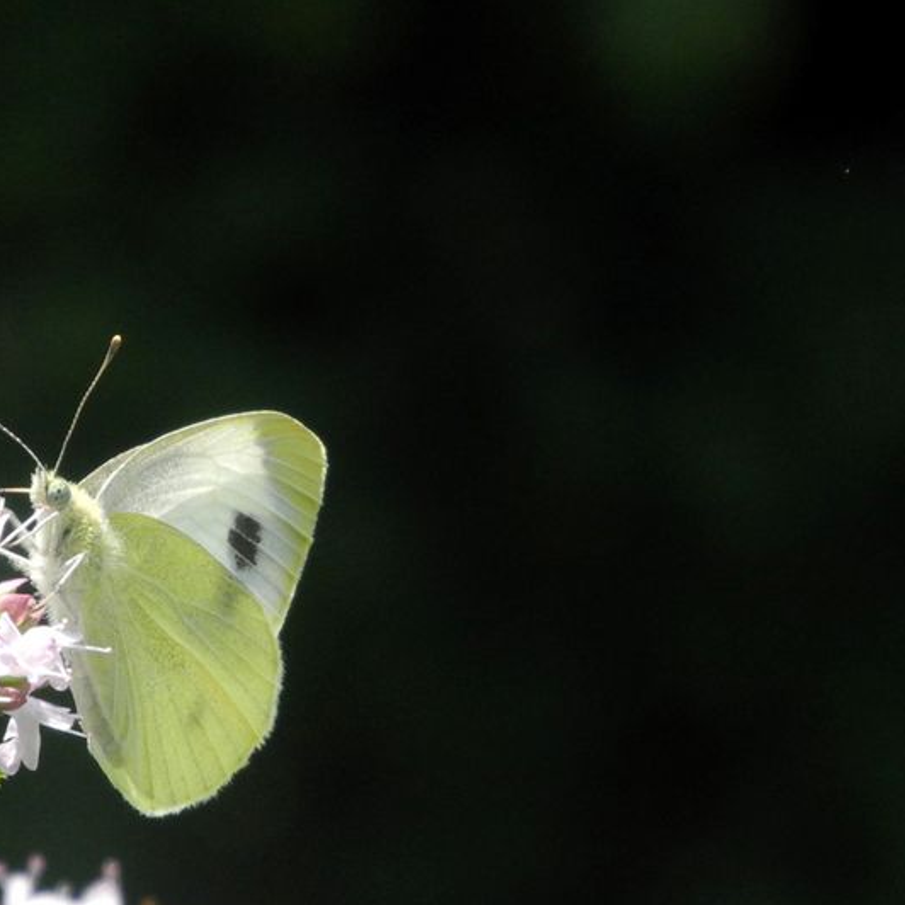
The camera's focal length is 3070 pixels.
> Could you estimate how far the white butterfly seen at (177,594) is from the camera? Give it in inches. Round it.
Estimated at 9 inches.
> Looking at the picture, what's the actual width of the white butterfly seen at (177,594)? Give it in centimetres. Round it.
Just about 2 centimetres.
